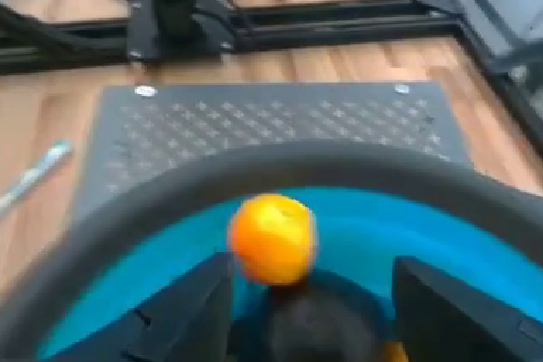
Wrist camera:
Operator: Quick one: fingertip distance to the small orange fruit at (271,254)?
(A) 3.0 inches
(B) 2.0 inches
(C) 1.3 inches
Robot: C
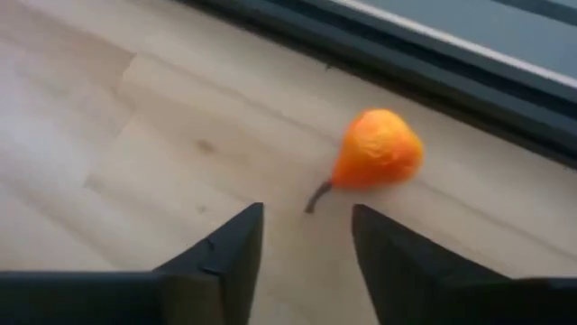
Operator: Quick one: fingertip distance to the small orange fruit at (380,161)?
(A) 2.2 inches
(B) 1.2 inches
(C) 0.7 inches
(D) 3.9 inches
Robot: B
